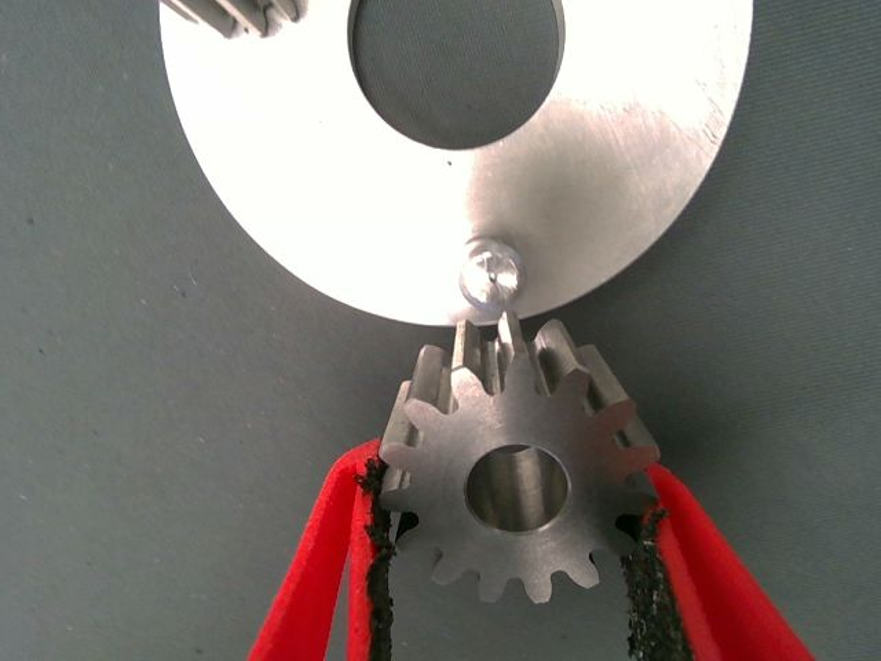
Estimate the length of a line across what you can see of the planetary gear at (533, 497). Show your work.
Real size ≈ 4.9 cm
Endpoints: (432, 347), (592, 584)
Apparent size = √((592 - 432)² + (584 - 347)²) = 286 px
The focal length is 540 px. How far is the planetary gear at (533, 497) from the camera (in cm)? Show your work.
Depth = focal length · real size / apparent size = 540 · 4.9 / 286 = 9.3 cm
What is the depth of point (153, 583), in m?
0.164
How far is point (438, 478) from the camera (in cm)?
7.9
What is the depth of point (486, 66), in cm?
12.6
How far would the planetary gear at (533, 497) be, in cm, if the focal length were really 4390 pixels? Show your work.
Depth = focal length · real size / apparent size = 4390 · 4.9 / 286 = 75.2 cm
